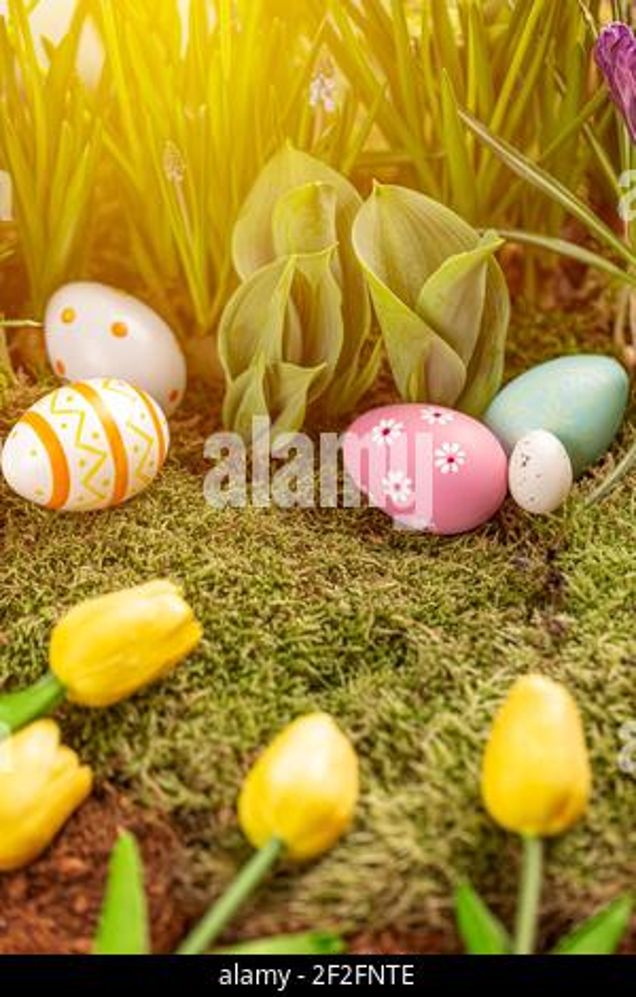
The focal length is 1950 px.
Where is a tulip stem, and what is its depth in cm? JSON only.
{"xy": [232, 900], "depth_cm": 54.9}
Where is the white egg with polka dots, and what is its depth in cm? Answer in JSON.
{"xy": [113, 342], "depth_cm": 71.4}
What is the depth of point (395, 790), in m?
0.581
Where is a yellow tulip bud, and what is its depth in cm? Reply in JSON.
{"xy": [537, 760], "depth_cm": 55.2}
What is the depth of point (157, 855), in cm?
57.6
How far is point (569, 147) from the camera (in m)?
0.738
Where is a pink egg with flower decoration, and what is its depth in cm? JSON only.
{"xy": [427, 467], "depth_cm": 66.5}
